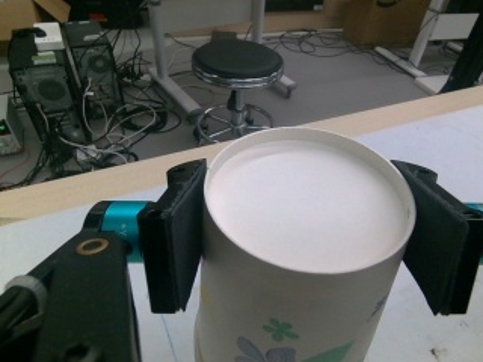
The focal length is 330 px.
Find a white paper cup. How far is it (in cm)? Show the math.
Location: (310, 219)
Edge pixels: (204, 241), (401, 255)
Apparent size = sqrt((401 - 204)**2 + (255 - 241)**2) = 197 px
Actual size ~ 5.0 cm
Distance = focal length * actual size / apparent size = 330 * 5.0 / 197 = 8.4 cm
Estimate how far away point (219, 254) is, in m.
0.083
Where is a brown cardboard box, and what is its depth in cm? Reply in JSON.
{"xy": [378, 26], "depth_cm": 241.3}
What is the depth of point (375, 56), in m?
2.423
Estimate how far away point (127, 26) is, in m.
2.356
